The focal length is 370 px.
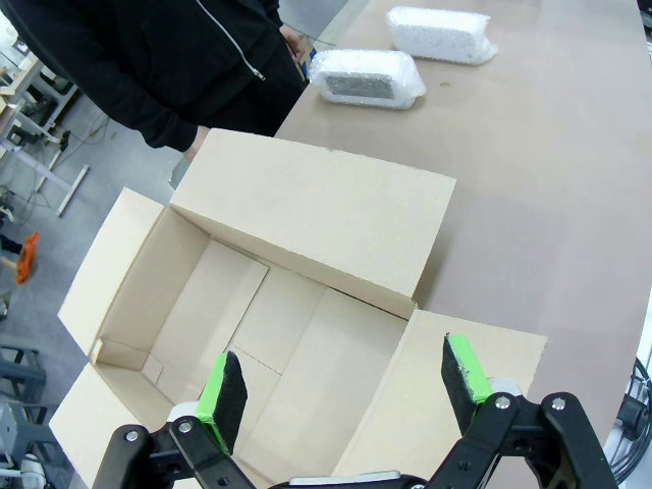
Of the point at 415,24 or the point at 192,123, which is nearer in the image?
the point at 415,24

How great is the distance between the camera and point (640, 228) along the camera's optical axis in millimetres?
338

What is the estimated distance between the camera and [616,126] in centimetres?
39.2

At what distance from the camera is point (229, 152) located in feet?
1.483

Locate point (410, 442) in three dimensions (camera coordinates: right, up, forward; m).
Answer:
(0.067, -0.152, 0.257)

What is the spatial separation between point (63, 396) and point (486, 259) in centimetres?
241.9

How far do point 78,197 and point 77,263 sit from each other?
64.8cm

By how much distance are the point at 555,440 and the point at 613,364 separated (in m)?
0.351

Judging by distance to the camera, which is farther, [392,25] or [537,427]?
[392,25]

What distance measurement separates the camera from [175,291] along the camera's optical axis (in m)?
0.527

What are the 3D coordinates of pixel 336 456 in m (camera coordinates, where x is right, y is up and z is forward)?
(0.013, -0.233, 0.369)

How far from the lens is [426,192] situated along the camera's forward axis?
0.335 m

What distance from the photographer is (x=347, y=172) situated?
1.227 ft

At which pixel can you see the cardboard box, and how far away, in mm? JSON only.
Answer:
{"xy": [256, 307], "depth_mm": 478}

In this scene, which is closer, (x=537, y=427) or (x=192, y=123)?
(x=537, y=427)

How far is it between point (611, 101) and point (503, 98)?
0.184m

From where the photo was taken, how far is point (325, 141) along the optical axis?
55.2 cm

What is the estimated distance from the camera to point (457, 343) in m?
0.124
